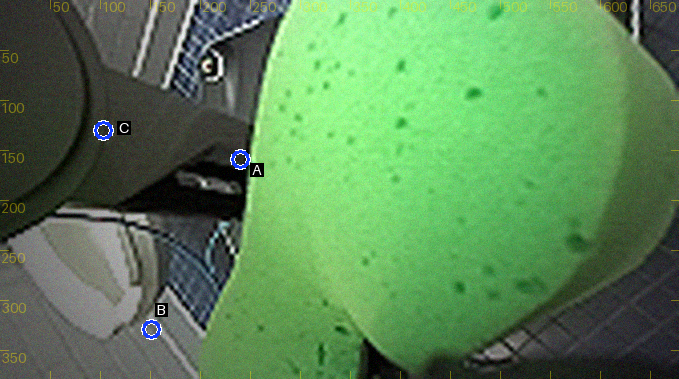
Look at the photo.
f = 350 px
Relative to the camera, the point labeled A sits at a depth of 0.271 m.
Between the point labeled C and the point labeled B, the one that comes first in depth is the point labeled C.
